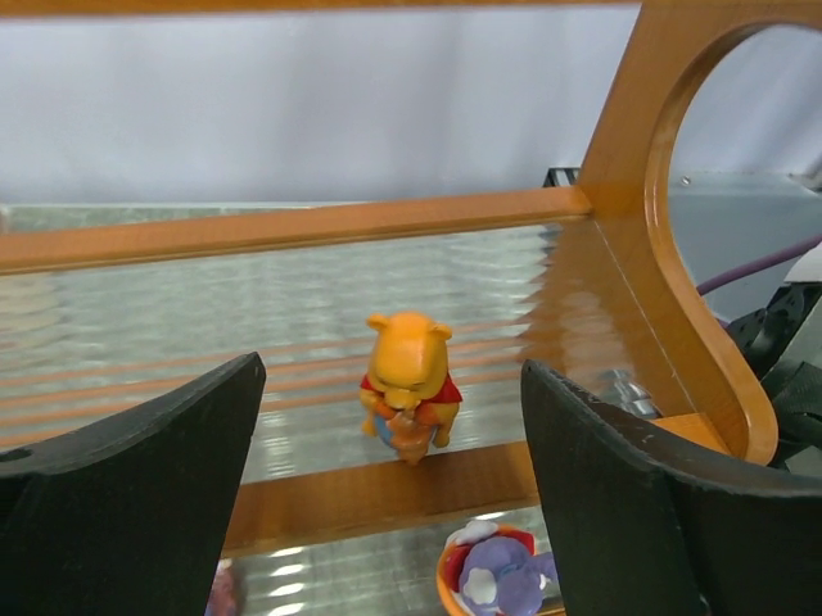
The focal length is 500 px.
- How far is the orange bear figurine seen at x=409, y=394 from my fingertips?
- 1.0 cm.
